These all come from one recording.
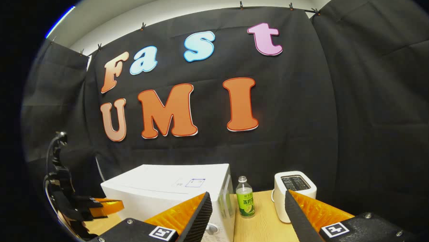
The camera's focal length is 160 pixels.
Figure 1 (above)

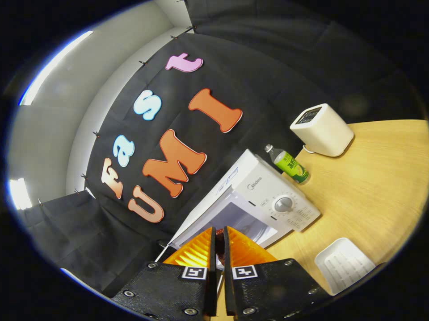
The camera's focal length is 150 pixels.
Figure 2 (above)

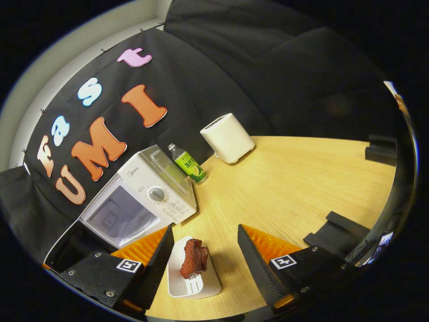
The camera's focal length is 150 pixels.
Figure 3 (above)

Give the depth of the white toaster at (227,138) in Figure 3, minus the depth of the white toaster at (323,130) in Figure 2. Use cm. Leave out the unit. 14.5
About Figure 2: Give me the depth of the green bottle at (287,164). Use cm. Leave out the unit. 43.9
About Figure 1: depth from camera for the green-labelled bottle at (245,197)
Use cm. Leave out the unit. 48.5
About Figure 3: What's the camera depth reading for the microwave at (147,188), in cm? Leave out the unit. 33.0
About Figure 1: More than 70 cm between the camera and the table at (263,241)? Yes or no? No.
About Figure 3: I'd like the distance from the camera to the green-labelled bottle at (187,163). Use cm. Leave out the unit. 53.5
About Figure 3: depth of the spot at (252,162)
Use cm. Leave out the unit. 43.5
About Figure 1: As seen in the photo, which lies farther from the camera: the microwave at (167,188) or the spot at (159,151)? spot at (159,151)
